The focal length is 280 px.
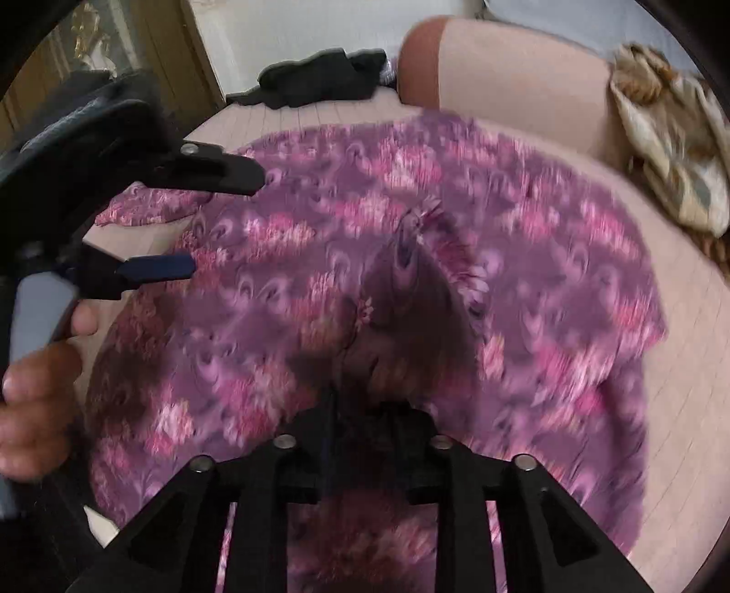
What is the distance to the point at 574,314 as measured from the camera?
145 mm

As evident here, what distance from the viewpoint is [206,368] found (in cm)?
15.8

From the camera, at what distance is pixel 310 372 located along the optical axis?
0.503 feet

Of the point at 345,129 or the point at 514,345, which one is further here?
the point at 345,129

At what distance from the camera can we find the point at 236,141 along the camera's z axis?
384 mm

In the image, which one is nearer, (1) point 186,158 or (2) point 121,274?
(1) point 186,158

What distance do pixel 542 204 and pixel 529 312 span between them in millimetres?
120

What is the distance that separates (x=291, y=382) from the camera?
0.151m

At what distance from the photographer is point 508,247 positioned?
0.180m

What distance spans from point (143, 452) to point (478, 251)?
0.896 feet

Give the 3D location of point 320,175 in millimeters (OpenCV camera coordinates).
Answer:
(-39, -133, 244)

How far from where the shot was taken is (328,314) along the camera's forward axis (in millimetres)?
173

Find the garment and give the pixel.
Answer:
(570, 255)

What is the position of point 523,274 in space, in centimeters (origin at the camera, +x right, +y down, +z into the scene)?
(11.1, -2.7, 16.7)

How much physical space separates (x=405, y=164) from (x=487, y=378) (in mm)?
212

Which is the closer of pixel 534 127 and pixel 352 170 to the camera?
pixel 352 170

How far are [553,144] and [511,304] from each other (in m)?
0.387

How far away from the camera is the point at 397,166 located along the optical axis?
24.4 centimetres
